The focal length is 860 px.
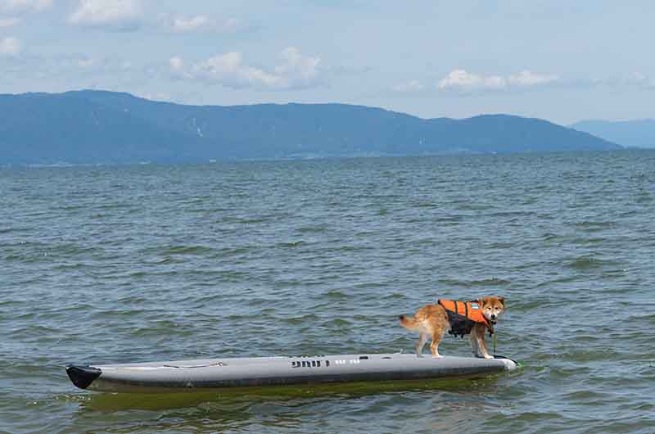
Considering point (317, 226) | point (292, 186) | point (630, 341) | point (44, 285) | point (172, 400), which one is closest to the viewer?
point (172, 400)

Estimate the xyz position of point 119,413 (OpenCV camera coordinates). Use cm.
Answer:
(-285, 270, 1173)

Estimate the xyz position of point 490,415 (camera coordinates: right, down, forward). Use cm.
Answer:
(213, 261, 1124)

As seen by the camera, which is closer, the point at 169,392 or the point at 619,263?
the point at 169,392

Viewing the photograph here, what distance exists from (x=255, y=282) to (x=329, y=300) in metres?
3.15

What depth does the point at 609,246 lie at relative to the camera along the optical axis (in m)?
25.4

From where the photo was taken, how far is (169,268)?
79.5ft

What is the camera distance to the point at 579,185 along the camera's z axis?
59406mm

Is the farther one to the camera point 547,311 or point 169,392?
point 547,311

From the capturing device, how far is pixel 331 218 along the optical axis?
1507 inches

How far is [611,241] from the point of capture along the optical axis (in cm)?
2670

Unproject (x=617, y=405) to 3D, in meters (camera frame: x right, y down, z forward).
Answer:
(3.86, 2.51, 11.38)

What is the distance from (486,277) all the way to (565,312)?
410 cm

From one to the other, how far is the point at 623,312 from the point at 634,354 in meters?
2.91

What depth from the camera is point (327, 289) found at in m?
20.1

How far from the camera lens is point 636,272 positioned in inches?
813

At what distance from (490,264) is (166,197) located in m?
42.7

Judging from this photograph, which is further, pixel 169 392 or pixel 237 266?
pixel 237 266

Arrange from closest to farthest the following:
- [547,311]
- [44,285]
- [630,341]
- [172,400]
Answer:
[172,400] → [630,341] → [547,311] → [44,285]

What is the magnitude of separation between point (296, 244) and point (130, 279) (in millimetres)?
7543

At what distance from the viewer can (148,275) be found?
23078 millimetres

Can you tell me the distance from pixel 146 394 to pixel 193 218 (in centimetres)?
2954

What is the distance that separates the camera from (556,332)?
15469 mm
